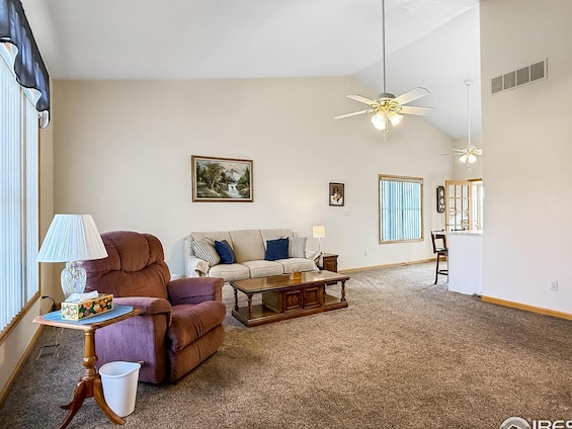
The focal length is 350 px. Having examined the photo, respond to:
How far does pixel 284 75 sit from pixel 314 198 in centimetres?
227

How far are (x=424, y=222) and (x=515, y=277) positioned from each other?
407cm

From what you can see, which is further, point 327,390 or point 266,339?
point 266,339

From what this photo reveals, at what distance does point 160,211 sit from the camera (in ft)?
17.6

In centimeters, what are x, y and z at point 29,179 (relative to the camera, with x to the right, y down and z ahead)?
(-246, -34, 351)

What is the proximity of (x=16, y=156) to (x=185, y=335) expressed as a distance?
80.3 inches

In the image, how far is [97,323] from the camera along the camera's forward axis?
1998 mm

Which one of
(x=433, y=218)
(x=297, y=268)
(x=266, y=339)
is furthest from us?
(x=433, y=218)

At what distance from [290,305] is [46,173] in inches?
128

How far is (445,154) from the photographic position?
8.19 metres

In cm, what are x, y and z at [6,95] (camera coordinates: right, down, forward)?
(-209, -89, 274)

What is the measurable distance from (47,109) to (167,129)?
6.38 feet

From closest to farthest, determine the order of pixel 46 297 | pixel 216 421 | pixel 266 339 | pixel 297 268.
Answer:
pixel 216 421 → pixel 266 339 → pixel 46 297 → pixel 297 268

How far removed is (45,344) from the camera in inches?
134

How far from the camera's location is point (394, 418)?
6.75 ft

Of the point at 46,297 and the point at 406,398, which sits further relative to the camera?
the point at 46,297

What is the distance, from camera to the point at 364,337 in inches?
133

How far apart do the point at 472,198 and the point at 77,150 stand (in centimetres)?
835

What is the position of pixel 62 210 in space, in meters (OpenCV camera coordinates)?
(-2.97, -0.05, 4.83)

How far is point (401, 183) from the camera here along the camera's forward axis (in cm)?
791

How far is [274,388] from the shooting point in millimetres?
2456

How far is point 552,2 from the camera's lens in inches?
152

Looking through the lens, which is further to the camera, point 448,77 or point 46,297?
point 448,77
